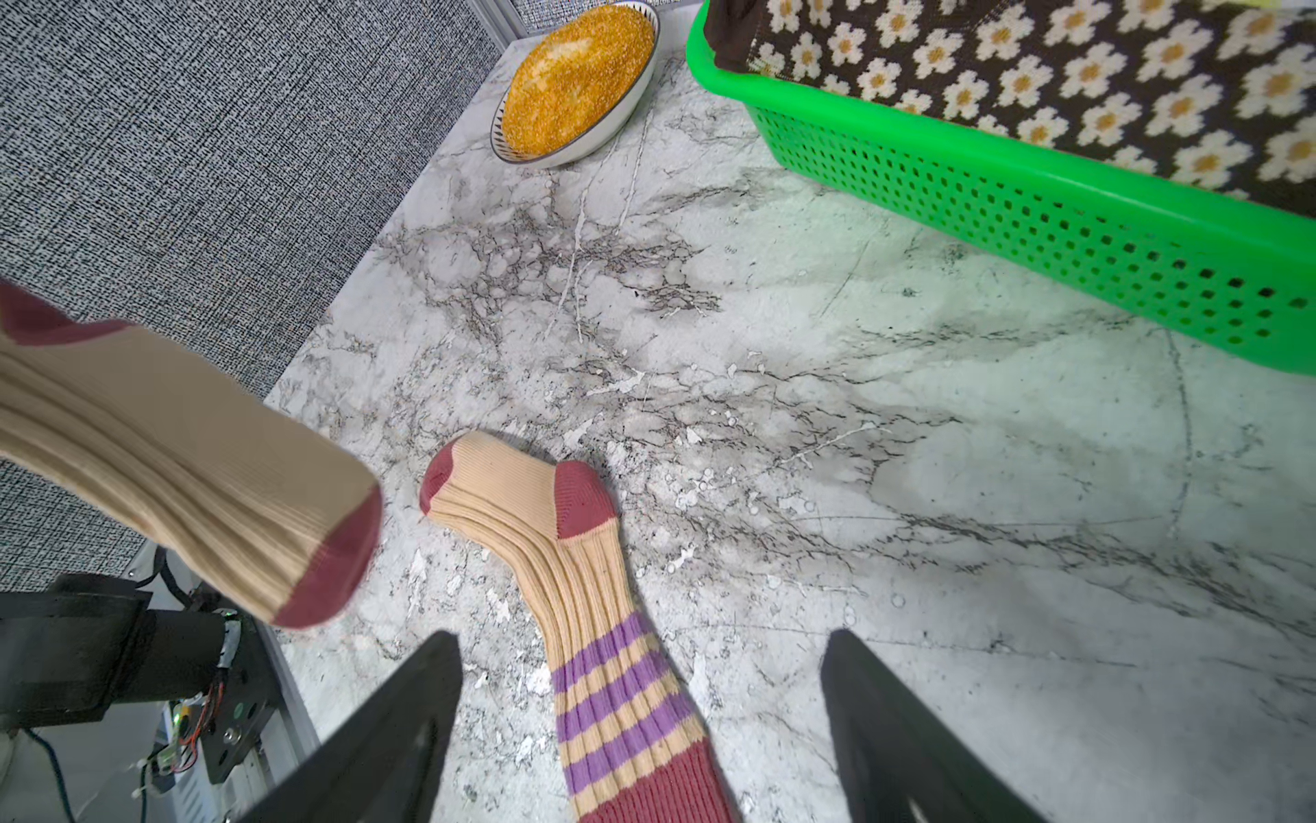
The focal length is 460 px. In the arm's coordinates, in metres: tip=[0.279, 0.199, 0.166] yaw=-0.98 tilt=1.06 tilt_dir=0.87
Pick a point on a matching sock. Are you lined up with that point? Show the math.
Matching sock: at (569, 542)
Where the gripper would land, going straight down: (789, 678)
Offset right in the image ≈ -0.126 m
Offset up in the image ≈ 0.069 m
Image right, in the arm's axes = (cos(yaw), sin(yaw)) = (cos(-0.98), sin(-0.98)) = (0.557, -0.830)
Image up, in the arm's axes = (-sin(yaw), cos(yaw)) = (0.830, 0.557)
Move = offset right × image right + offset up × image up = -0.126 × (0.557, -0.830) + 0.069 × (0.830, 0.557) = (-0.013, 0.143) m
Goal = tip + move = (0.279, 0.199) + (-0.013, 0.143) = (0.266, 0.342) m
Distance to move = √((-0.013)² + 0.143²) = 0.144 m
Lined up (within 0.02 m)? 0.144 ≥ 0.02, so no
